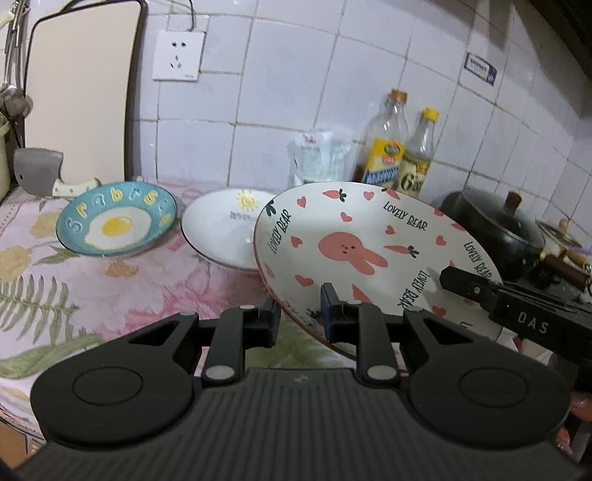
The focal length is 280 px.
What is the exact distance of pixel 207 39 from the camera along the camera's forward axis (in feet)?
1.230

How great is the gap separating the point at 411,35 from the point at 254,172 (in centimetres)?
43.3

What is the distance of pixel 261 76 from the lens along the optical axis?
436 mm

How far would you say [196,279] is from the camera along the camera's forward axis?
0.327 metres

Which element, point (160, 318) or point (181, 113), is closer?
point (160, 318)

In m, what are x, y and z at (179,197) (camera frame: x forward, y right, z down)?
(0.470, -0.215, -0.056)

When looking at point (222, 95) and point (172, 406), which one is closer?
point (172, 406)

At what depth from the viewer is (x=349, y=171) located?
0.570 metres

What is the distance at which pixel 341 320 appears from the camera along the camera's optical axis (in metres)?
0.103

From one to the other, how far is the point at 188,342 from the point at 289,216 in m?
0.154

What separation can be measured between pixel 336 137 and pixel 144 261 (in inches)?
15.54

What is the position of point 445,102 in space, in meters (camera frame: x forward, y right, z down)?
(0.512, 0.329, -0.281)

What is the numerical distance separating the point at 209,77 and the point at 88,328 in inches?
16.85

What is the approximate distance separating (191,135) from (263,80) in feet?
0.557

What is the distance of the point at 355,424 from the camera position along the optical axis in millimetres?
44

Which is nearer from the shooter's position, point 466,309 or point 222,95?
point 466,309

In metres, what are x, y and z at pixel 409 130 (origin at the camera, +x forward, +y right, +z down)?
(0.539, 0.240, -0.211)

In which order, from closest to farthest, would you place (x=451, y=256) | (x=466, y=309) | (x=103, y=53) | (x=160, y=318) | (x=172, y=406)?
(x=172, y=406) < (x=466, y=309) < (x=451, y=256) < (x=160, y=318) < (x=103, y=53)

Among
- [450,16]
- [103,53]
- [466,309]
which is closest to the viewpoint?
[466,309]

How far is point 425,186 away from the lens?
0.636m

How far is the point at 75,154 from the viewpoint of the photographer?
381 mm

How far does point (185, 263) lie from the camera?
34.5cm

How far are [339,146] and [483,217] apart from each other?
324mm
